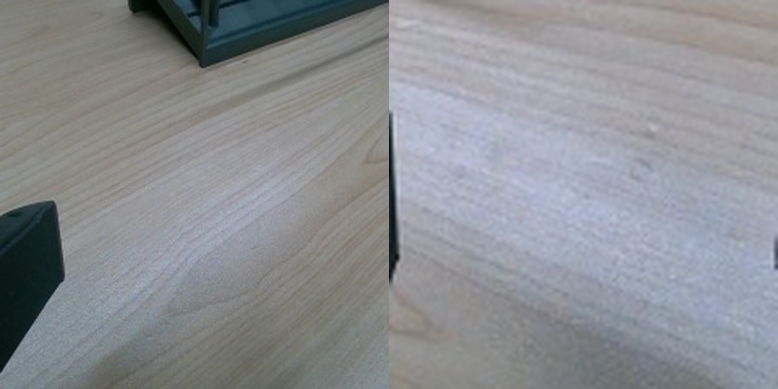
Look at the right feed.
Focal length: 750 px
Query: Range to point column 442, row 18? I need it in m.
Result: 0.17 m
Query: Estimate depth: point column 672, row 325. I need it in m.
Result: 0.14 m
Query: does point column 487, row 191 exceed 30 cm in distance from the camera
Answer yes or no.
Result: No
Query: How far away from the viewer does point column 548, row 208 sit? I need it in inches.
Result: 6 in
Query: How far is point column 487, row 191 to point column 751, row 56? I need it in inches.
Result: 3 in
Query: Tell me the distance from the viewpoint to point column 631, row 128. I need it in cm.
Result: 16 cm
